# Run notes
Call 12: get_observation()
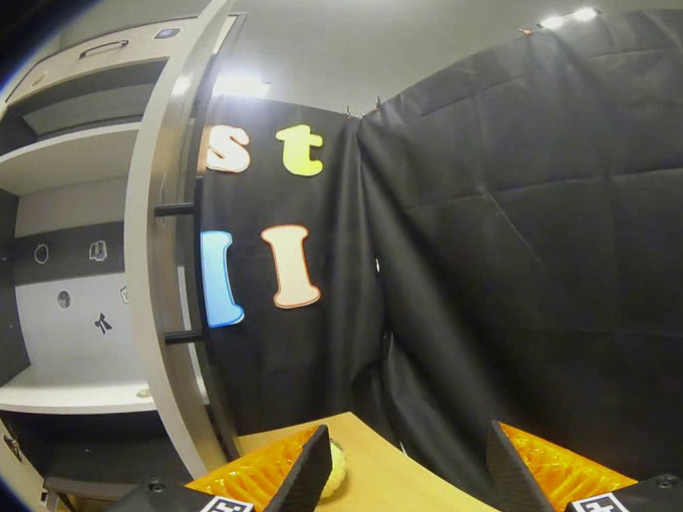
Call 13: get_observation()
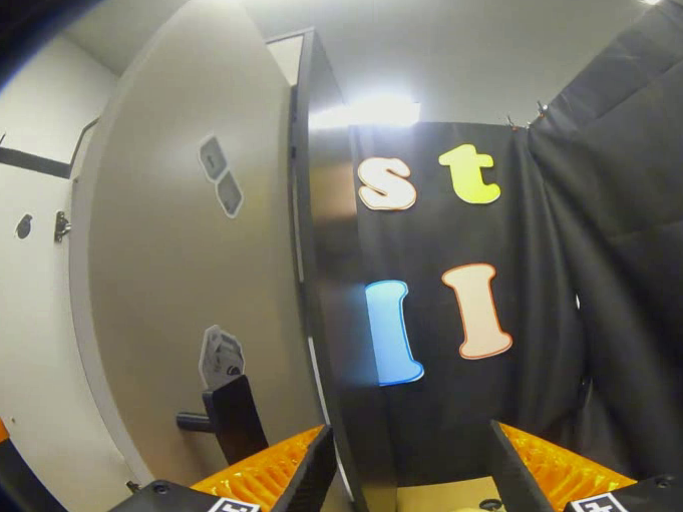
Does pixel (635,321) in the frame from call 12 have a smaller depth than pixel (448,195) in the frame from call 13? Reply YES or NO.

YES.

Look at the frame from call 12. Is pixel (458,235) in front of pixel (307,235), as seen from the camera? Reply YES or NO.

YES.

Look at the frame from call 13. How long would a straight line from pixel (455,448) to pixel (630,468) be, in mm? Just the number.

551

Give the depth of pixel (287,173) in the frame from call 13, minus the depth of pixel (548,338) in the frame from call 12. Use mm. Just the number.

-273

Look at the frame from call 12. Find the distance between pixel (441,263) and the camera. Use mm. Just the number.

914

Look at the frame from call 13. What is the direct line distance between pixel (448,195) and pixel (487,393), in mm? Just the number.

706

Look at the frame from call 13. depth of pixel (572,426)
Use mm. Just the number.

674

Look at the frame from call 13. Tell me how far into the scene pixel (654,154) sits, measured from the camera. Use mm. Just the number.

399

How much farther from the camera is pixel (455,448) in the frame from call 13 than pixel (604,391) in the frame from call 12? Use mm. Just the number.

270

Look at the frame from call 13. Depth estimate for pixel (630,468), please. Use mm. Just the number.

387

